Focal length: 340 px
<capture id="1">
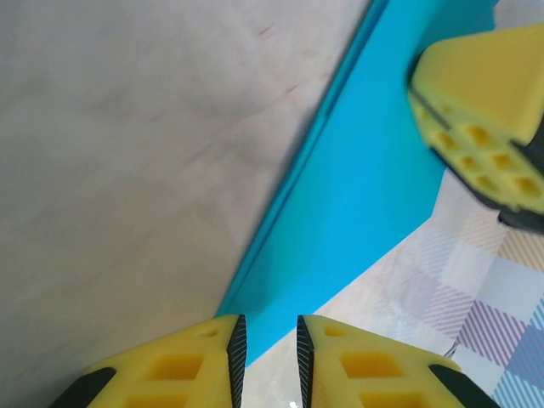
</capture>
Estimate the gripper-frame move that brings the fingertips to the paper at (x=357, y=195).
That's 3.1 cm right, 2.4 cm up and 3.8 cm forward.

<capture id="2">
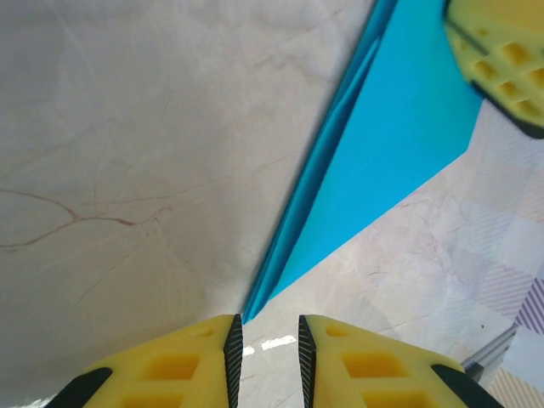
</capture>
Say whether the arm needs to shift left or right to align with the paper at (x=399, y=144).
Easy: right.

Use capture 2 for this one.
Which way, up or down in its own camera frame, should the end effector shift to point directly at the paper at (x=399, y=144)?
Move up in the image.

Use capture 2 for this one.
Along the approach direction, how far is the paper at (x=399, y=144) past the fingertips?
About 5.9 cm, forward only.

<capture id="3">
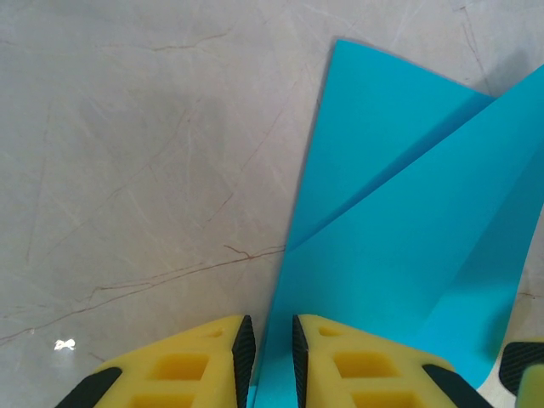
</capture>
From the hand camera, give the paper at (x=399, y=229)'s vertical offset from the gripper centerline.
Target offset 2.3 cm up.

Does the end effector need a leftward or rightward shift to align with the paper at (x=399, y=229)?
I'd say right.

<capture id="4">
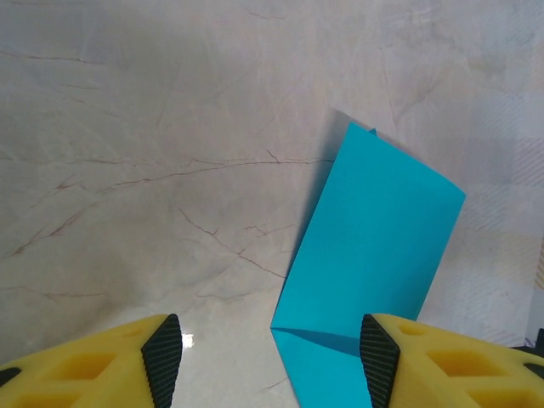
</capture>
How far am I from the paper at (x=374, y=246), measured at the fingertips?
I estimate 10.2 cm.

